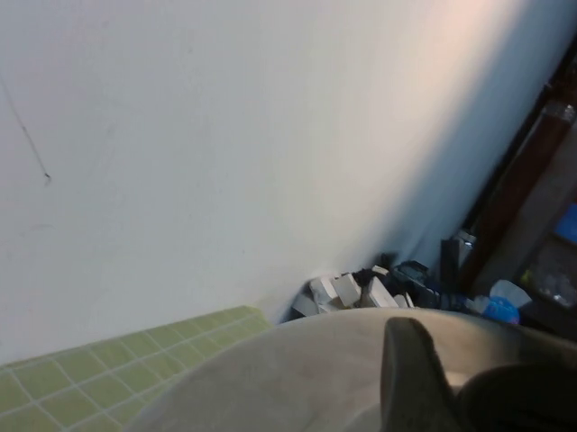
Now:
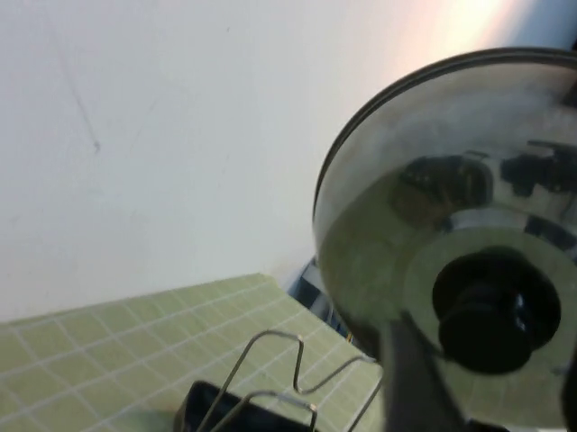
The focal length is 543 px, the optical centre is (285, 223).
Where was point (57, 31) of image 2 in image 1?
out of view
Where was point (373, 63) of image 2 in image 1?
[335, 91]
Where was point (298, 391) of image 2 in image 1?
out of view
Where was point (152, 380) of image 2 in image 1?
out of view
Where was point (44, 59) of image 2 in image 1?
out of view
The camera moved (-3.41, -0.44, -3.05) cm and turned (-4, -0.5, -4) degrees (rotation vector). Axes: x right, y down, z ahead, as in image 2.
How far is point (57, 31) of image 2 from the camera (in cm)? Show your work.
In image 1: out of view, so can't triangulate
Depth: about 37.7 cm
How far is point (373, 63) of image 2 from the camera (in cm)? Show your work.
In image 1: (335, 91)
Lens distortion: small
With the camera's turn undone = (335, 91) rotated by (4, 0.5, 4) degrees = (351, 54)
Disparity in x = 351 - 373 = -22 px
Pixels from centre = 351 - 285 = 66 px
Depth = (focal length * move right - pixels from centre * move ahead) / disparity = (543 * (-3.41) - 66 * (-3.05)) / (-22) = (-1851.63 - (-201.3)) / (-22) = -1650.33 / (-22) = 75.0 cm
